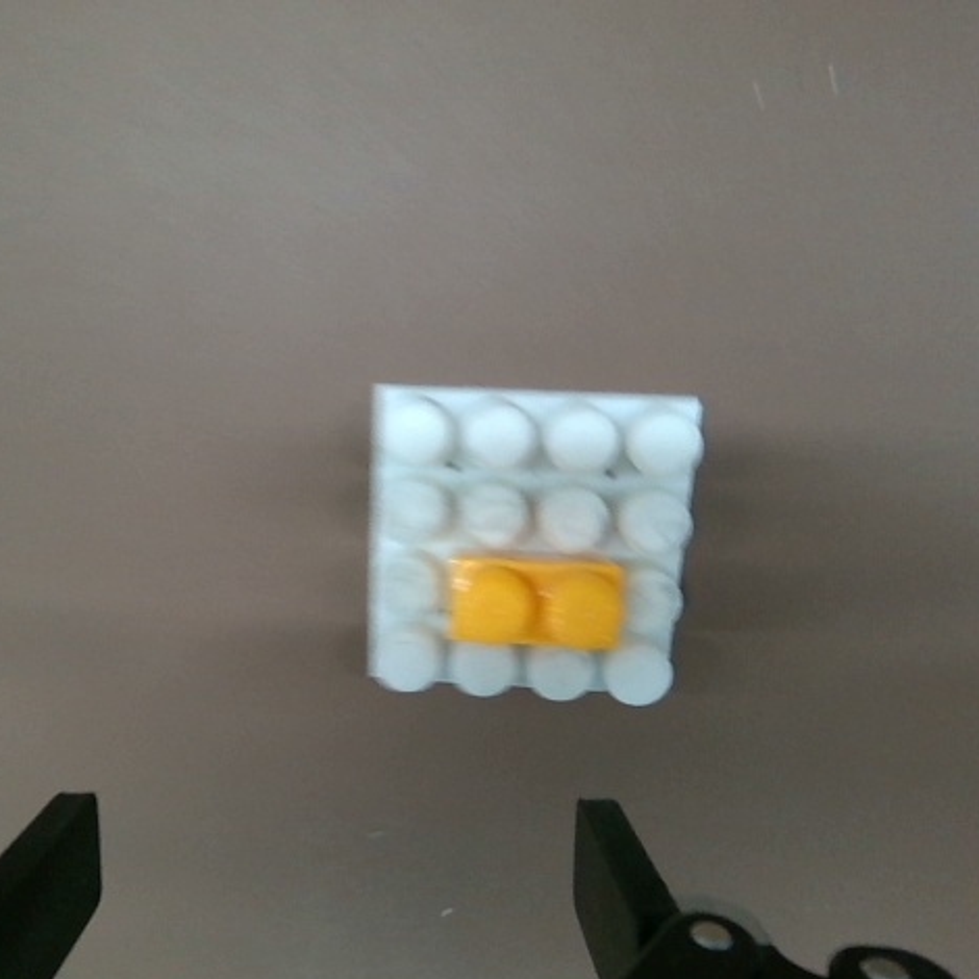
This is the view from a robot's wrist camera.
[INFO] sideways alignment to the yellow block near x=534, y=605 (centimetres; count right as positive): +6.3
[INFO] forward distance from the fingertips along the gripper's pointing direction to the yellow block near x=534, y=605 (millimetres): 136
